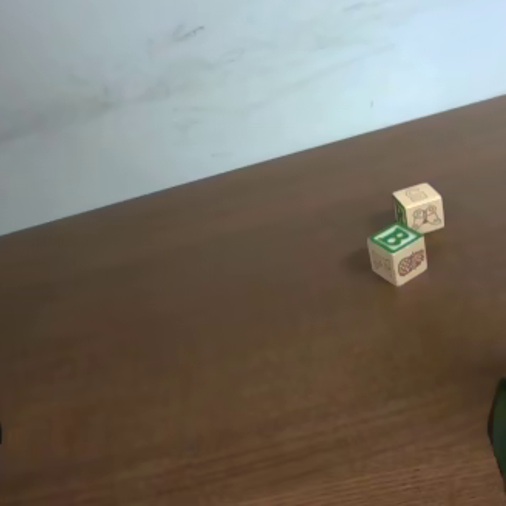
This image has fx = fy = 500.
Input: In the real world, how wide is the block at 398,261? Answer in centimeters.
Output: 4.3 centimeters
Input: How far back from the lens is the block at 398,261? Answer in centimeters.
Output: 35.6 centimeters
